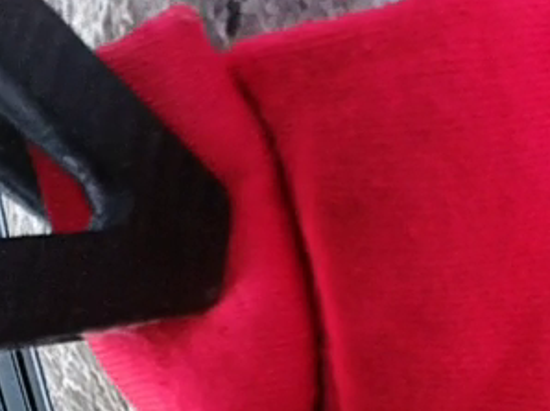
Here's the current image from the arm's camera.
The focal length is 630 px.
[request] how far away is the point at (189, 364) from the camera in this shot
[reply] Its depth is about 67 mm.
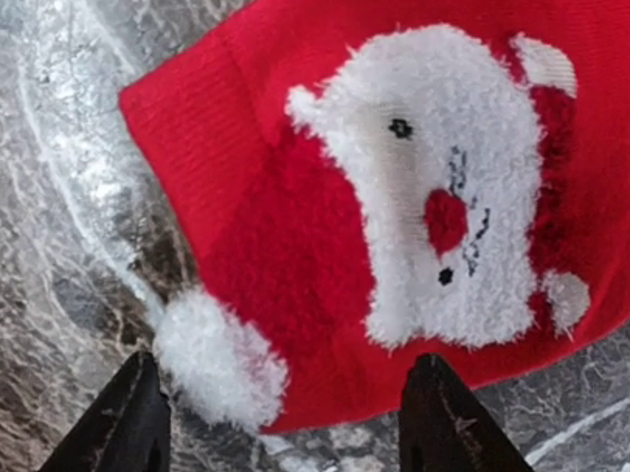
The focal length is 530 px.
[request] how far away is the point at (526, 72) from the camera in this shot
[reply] Its depth is about 74 mm.
